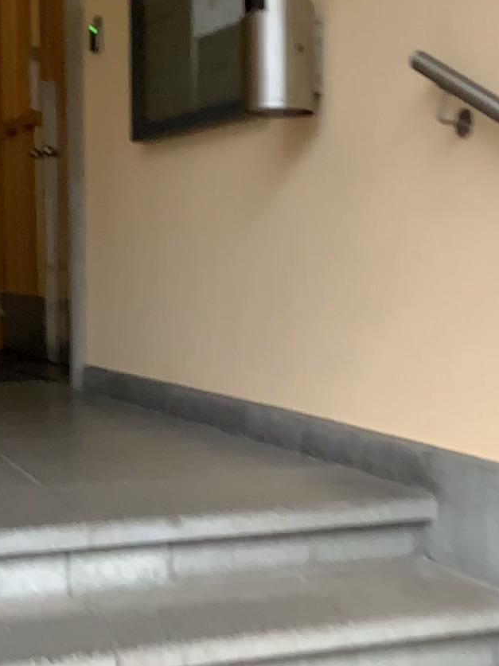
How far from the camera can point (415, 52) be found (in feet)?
8.98

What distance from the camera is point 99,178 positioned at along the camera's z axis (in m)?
4.82

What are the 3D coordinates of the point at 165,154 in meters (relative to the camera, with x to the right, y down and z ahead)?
(-0.28, -0.59, 4.19)

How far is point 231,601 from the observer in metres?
2.33

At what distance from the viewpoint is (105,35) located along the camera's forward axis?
4772mm

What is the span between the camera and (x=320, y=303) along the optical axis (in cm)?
315

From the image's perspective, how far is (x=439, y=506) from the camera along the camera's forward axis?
2.59 meters

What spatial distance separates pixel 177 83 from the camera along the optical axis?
4.01m

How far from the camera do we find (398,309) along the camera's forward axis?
9.24 feet

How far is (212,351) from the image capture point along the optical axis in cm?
378

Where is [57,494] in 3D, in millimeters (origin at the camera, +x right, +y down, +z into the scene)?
(-406, 343, 2689)
